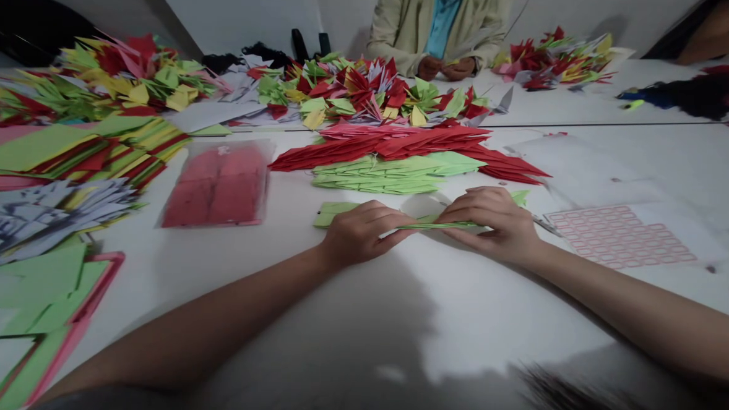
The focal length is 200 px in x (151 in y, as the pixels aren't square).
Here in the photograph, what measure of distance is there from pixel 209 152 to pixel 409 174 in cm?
37.2

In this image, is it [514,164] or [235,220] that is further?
[514,164]

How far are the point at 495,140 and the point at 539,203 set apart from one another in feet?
0.722

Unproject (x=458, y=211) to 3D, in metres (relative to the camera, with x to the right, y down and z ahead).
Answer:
(0.104, 0.010, 0.212)

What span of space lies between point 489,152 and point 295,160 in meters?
0.358

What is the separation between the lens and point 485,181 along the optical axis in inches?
14.26

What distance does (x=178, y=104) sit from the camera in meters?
0.509

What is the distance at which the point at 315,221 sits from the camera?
11.84 inches

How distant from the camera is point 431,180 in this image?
32.9 cm

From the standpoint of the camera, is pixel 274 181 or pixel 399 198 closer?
pixel 399 198

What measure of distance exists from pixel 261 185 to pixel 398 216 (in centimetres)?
24.6

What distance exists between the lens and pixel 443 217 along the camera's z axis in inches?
8.73

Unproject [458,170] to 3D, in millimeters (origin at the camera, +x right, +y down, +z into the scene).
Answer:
(167, -80, 344)

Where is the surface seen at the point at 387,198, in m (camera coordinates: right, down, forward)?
(0.039, -0.014, 0.334)

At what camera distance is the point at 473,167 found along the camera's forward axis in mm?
346

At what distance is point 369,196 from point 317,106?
1.001 feet

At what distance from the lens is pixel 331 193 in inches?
13.60

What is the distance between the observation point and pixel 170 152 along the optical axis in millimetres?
436

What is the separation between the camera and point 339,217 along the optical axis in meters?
0.228

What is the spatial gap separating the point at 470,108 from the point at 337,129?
1.108ft
